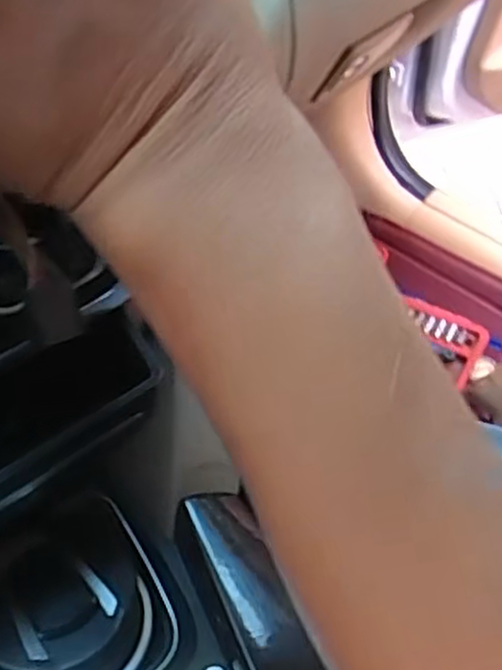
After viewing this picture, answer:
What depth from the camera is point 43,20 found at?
142mm

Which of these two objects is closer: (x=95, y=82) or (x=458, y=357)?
(x=95, y=82)

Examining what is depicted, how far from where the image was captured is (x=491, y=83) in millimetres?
1024

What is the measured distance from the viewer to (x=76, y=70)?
0.149 metres

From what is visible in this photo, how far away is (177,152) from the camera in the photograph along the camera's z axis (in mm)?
161

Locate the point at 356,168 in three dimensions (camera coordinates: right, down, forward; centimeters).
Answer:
(13.9, -21.5, 95.6)

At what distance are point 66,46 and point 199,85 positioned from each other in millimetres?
28

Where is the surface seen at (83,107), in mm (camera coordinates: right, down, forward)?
(-34, -46, 153)

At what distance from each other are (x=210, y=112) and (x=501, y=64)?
0.978 meters

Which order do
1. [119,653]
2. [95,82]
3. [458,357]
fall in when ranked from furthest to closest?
[458,357], [119,653], [95,82]

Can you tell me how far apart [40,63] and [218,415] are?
85 millimetres

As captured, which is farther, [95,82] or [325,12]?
[325,12]

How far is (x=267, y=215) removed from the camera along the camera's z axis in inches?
6.41

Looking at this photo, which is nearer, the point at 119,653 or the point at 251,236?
the point at 251,236

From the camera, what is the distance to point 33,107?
149 millimetres

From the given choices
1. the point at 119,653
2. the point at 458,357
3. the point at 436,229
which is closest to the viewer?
the point at 119,653

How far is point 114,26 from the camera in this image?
5.85 inches

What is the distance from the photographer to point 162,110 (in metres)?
0.159

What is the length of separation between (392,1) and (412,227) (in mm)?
609

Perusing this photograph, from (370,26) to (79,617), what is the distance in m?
0.329

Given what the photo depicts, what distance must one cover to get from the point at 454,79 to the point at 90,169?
1047mm

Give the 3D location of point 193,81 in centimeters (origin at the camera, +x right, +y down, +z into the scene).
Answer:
(-1.2, -5.4, 15.9)

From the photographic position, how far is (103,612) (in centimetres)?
32.8
